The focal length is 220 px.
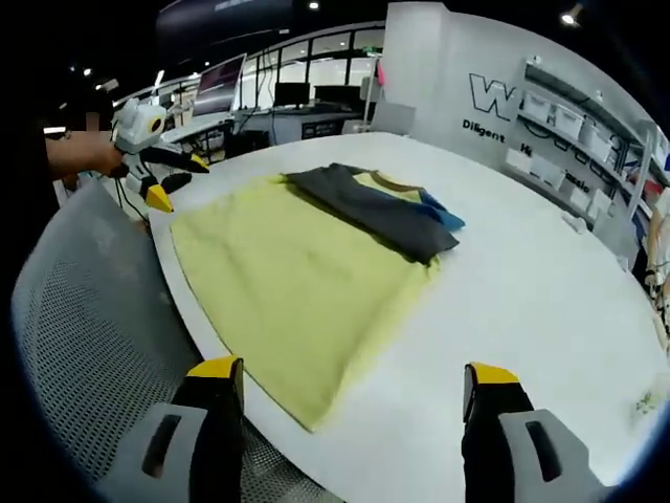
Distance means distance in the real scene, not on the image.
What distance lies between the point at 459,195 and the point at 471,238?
0.19m

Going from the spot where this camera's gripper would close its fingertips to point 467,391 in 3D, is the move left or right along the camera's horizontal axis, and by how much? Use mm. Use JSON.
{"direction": "right", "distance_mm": 47}

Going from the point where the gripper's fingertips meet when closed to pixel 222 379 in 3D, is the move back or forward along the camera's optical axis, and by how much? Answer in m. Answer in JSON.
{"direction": "back", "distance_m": 0.054}

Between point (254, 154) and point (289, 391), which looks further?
point (254, 154)

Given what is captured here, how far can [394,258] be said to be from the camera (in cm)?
26.3

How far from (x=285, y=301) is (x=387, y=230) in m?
0.17

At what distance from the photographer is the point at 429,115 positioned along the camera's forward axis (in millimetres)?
2049

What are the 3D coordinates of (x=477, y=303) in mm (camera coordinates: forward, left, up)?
(220, -151, -48)

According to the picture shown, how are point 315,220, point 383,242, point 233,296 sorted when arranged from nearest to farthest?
1. point 233,296
2. point 383,242
3. point 315,220

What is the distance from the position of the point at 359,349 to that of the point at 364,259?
0.380 feet

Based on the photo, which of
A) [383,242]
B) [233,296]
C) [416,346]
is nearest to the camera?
[416,346]

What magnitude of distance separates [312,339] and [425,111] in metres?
2.74

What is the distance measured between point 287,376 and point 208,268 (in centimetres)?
16.1

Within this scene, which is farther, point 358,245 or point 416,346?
point 358,245

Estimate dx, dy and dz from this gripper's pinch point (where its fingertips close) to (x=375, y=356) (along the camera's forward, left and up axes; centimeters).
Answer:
(4.3, -1.2, -2.3)

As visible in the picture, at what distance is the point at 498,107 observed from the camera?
156.9cm

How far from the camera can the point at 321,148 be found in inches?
26.06

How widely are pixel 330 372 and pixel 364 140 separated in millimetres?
901

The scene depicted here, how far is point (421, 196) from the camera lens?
0.38m

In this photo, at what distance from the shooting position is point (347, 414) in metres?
0.13

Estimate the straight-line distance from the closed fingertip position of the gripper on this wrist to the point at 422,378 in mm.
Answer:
71

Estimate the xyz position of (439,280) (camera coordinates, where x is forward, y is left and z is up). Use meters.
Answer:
(0.245, -0.109, -0.022)

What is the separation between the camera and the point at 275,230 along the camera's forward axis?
0.950ft

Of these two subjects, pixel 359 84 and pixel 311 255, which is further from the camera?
pixel 359 84

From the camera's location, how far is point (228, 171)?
1.581ft

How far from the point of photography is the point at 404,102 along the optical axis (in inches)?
80.00

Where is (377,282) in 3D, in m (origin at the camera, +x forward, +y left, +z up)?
(0.233, -0.033, -0.022)
